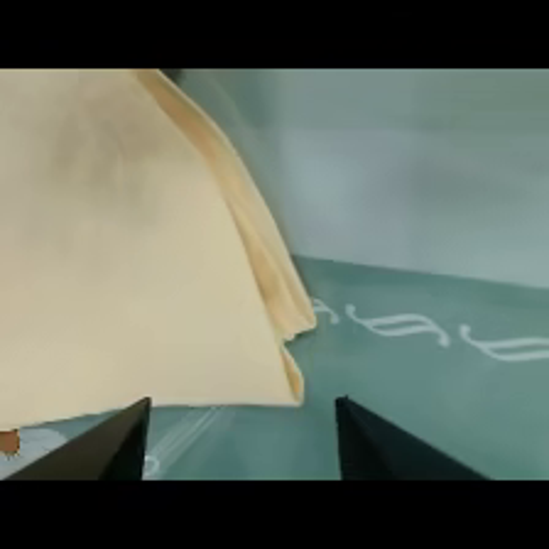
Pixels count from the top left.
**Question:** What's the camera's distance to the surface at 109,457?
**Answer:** Approx. 0.148 meters

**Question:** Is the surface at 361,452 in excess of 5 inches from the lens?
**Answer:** Yes

